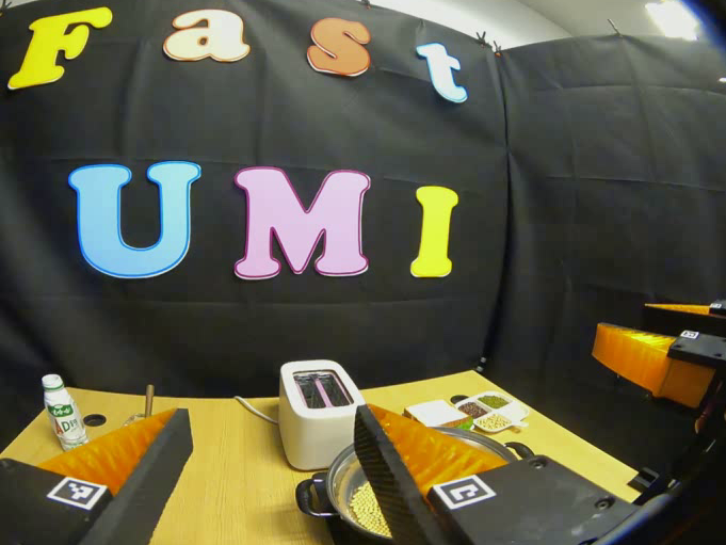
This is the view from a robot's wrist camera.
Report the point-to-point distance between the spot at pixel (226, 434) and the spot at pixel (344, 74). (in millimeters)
About 1070 mm
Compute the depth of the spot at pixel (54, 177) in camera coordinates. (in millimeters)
About 539 mm
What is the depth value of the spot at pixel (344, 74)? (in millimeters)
About 816 mm
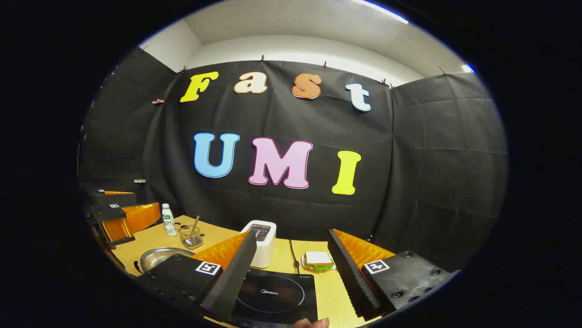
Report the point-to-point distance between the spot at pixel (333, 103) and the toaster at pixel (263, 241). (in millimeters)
About 1034 mm
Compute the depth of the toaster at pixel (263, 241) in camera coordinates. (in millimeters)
About 466 mm
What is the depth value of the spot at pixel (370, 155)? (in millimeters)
About 928 mm
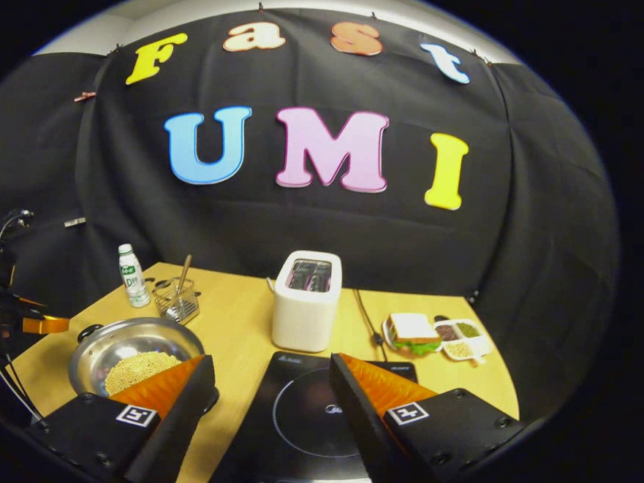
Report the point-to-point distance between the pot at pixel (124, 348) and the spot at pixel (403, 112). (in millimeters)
About 1115 mm
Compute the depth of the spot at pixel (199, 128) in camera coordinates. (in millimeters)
About 664 mm
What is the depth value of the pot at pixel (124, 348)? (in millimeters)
About 287 mm
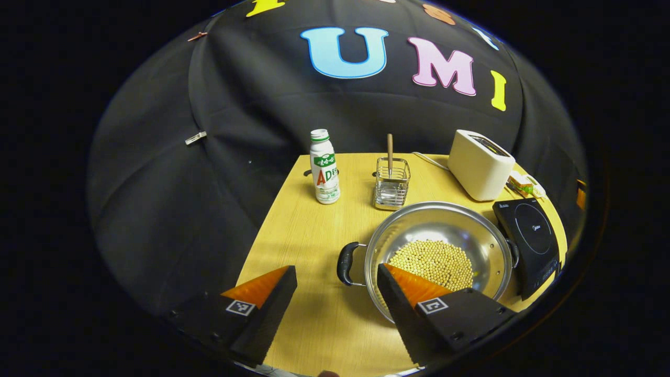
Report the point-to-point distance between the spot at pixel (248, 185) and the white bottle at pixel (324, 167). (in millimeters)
About 521 mm
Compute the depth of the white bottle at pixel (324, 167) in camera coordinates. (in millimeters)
About 358 mm
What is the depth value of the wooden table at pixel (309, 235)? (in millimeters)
About 341 mm
